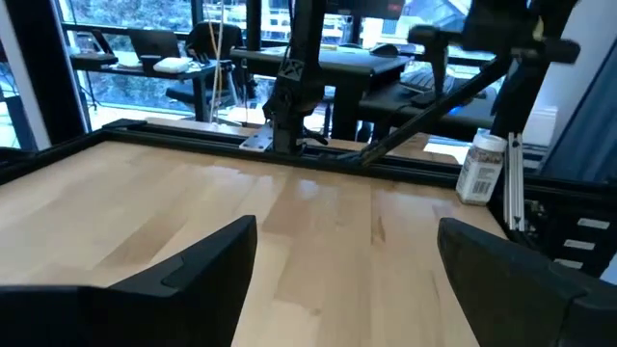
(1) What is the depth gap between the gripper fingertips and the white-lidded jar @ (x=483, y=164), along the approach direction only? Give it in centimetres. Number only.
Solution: 35.0
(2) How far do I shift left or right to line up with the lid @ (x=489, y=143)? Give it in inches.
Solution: 9.9 right
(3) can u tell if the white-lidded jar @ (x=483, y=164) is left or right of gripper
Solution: right
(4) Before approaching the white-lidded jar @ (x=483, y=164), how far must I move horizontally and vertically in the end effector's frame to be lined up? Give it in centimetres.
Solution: 24.7 right; 8.6 down
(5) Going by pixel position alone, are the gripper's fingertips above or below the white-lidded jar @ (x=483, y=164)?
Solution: below
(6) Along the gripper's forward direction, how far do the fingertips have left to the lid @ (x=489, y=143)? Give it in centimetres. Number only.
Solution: 35.3
